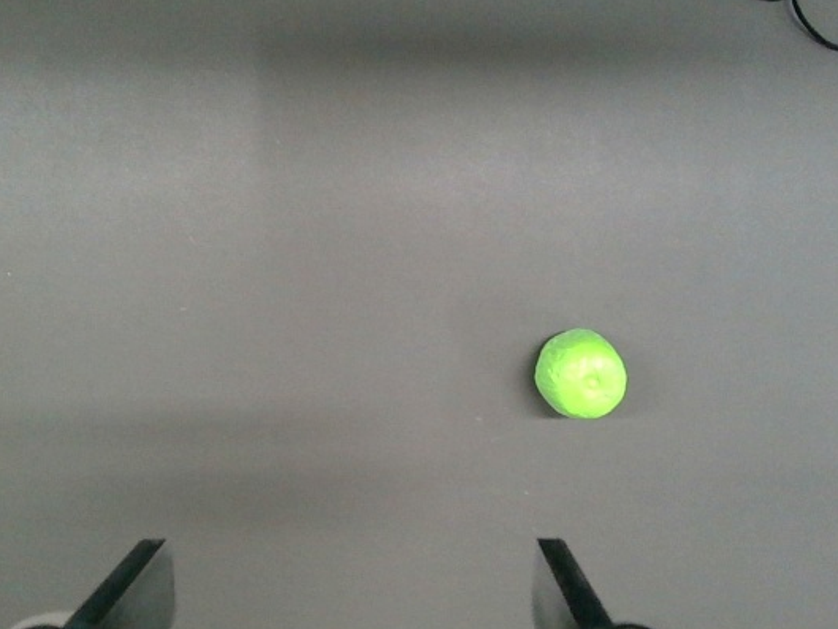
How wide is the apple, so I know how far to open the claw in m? 0.080 m wide.
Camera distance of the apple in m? It's about 0.488 m away.
